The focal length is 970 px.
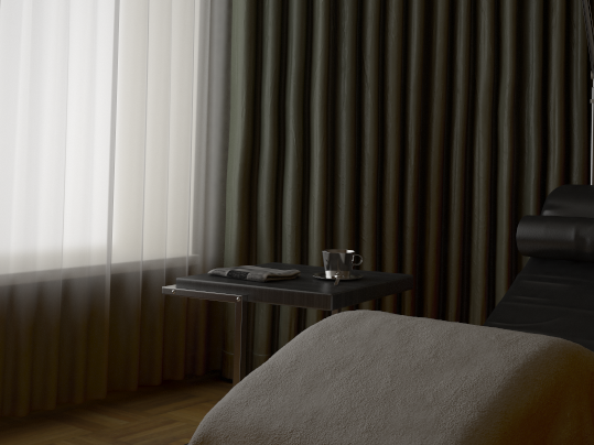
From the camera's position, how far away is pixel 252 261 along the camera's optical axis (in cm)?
385

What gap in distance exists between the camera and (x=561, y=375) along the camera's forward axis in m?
1.96

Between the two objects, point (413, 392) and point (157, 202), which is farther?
point (157, 202)

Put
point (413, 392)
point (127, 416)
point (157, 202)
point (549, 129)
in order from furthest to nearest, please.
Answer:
point (549, 129), point (157, 202), point (127, 416), point (413, 392)

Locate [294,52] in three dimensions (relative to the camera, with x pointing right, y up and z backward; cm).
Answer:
(-1, 65, -369)

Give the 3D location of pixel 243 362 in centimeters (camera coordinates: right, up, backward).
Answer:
(-14, -38, -272)

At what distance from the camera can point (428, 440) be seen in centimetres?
176

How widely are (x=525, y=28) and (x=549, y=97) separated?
30 centimetres

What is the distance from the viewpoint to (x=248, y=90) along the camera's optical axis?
3706 millimetres

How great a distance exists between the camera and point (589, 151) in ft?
12.7

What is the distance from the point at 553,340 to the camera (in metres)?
2.03

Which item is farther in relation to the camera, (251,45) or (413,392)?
(251,45)

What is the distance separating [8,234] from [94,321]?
45 cm

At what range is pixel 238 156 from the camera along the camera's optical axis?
3733 mm

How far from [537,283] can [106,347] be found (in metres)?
1.46

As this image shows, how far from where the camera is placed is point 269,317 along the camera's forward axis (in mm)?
3781

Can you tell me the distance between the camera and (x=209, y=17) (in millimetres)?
3670

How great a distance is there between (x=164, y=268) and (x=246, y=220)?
1.22 ft

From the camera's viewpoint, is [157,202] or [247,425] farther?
[157,202]

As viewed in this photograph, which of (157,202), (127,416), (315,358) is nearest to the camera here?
(315,358)

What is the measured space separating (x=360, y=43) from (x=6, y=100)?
1372 mm

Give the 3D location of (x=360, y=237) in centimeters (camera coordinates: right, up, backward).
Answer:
(25, -6, -379)

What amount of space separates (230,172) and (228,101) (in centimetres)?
28
